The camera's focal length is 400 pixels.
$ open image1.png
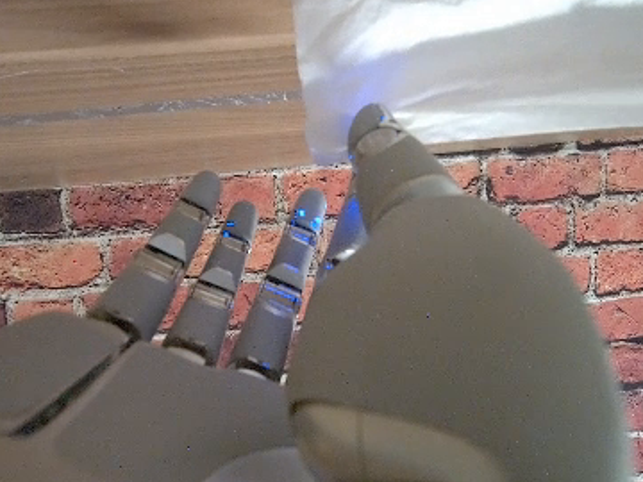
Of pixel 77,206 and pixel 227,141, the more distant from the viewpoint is pixel 77,206.
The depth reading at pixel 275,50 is 0.239 m.
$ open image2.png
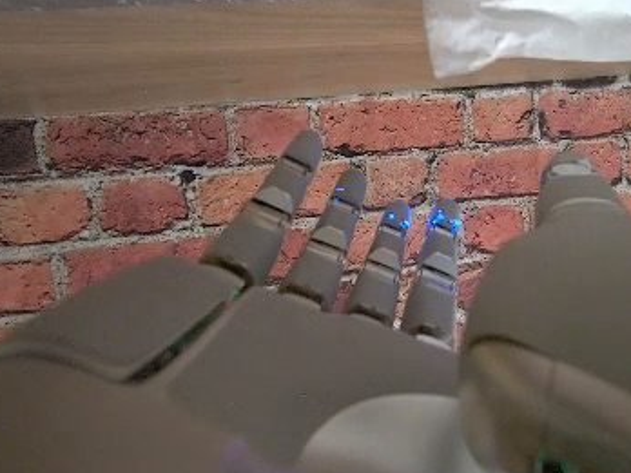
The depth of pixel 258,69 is 0.381 m.
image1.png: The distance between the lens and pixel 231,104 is 0.308 m.
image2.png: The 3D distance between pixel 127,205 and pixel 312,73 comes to 0.268 m.
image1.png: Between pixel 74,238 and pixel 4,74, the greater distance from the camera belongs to pixel 74,238.
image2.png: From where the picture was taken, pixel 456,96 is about 0.496 m away.
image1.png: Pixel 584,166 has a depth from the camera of 0.639 m.
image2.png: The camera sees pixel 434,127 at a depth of 0.500 m.
